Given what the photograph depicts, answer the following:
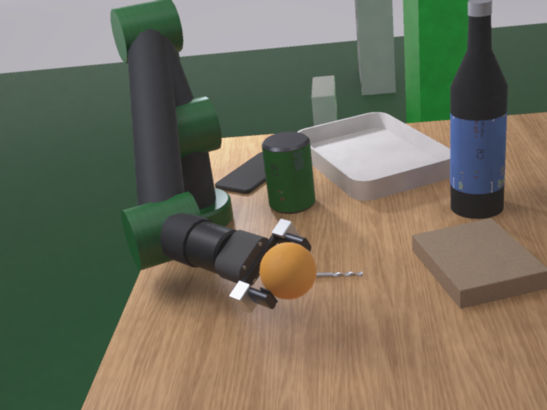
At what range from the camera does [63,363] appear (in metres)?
2.31

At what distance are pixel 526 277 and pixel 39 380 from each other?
1774 mm

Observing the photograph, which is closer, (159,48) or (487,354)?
(487,354)

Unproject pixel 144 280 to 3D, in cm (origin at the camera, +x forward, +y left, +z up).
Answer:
(99.4, 17.6, -10.3)

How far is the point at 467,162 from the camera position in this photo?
1010 millimetres

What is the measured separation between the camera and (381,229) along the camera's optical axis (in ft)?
3.44

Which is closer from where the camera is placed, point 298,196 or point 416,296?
point 416,296

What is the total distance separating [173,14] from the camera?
1.08 m

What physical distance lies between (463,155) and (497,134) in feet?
0.17

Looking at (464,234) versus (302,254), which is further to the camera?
(464,234)

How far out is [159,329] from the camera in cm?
88.7

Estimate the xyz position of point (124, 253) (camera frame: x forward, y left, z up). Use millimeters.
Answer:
(2901, 593, -195)

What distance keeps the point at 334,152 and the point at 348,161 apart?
2.01 inches

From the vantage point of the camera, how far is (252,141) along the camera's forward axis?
1.41 m

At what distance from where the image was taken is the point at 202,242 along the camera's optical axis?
2.812 ft

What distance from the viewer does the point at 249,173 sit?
1258mm

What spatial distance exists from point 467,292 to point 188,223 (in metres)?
0.34
